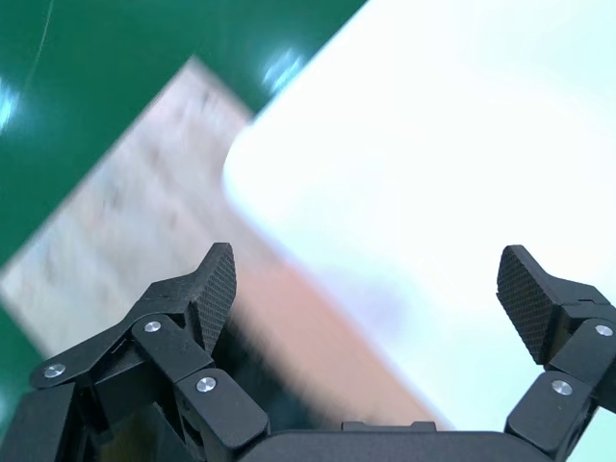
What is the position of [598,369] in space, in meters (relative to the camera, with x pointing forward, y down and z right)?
(0.085, 0.030, 0.063)

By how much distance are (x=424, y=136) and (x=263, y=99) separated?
5.90 inches

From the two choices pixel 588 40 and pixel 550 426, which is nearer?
pixel 550 426

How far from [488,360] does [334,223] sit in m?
0.181

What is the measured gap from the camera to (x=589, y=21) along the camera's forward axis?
1.092 ft

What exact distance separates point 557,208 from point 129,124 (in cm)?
39.4

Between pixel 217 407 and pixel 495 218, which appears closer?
pixel 217 407

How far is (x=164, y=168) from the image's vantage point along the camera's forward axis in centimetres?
39.9

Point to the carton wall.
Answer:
[318, 356]

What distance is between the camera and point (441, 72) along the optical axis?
13.96 inches

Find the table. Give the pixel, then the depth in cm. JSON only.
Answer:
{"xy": [511, 145], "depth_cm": 34.7}

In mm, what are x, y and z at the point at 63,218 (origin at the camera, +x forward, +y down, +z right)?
(416, -11, -231)

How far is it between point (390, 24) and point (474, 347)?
29.3 cm

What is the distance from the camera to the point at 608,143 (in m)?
0.333

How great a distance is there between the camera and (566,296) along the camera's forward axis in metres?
0.116

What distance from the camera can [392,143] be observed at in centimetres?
36.5

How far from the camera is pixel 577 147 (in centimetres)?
33.7

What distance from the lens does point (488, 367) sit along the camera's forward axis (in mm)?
353
